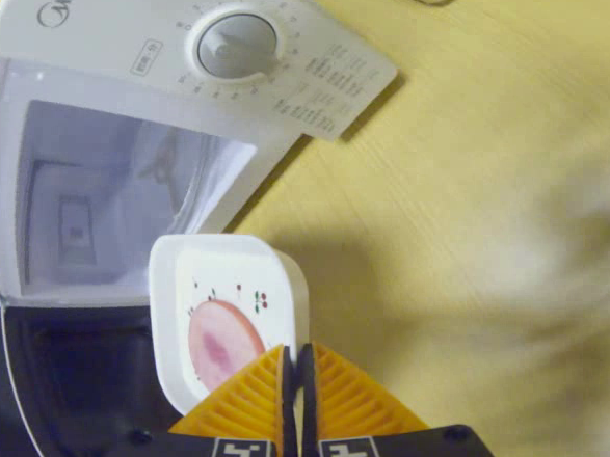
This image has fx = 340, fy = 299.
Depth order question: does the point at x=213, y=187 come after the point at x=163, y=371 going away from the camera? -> yep
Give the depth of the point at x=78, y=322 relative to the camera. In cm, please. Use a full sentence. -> The point at x=78, y=322 sits 32.9 cm from the camera.
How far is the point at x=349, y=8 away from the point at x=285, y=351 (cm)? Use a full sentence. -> The point at x=349, y=8 and the point at x=285, y=351 sit about 32.7 cm from each other.
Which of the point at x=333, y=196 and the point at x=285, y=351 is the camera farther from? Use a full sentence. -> For the point at x=333, y=196 versus the point at x=285, y=351, the deeper object is the point at x=333, y=196.
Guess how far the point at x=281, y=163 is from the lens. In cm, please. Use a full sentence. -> The point at x=281, y=163 appears at a camera distance of 30.9 cm.
